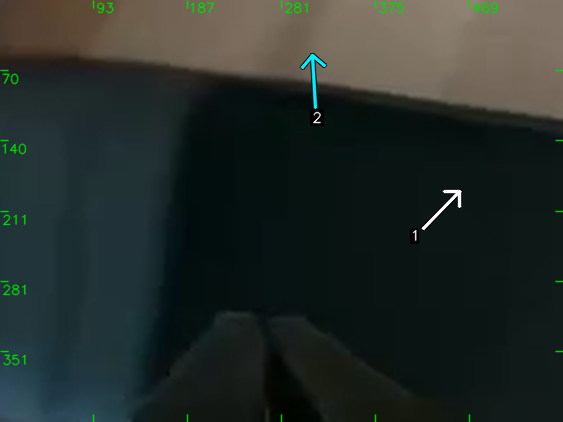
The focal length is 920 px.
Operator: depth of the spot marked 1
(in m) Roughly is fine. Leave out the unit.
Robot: 0.23
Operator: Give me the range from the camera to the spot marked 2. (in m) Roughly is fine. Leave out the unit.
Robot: 0.25
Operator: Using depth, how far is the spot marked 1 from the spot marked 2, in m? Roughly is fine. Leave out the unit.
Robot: 0.06
